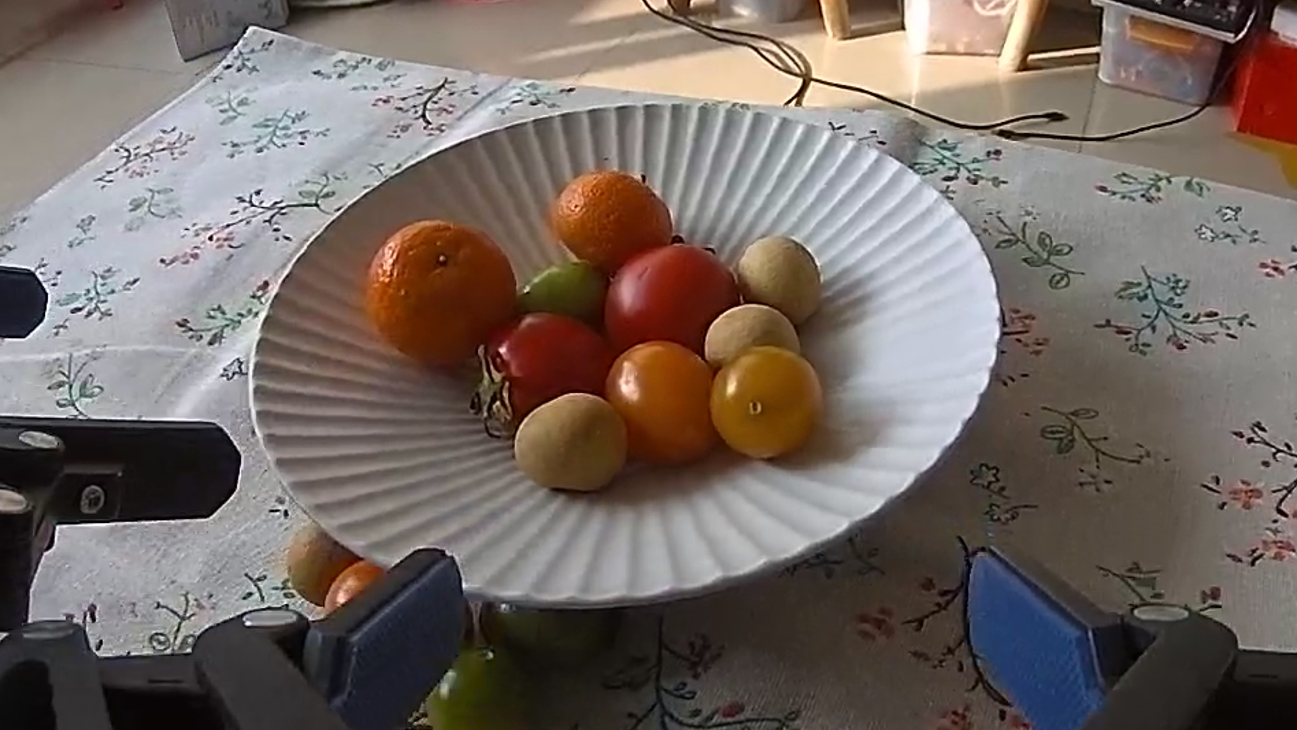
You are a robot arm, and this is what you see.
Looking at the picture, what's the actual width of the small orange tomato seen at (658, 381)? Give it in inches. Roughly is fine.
1 inch

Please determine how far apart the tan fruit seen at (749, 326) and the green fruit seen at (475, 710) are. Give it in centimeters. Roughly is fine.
12 centimeters

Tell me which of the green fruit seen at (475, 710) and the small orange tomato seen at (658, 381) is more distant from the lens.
the small orange tomato

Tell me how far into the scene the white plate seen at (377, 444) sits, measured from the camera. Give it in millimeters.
257 millimeters

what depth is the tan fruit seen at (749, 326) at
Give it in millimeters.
274 millimeters

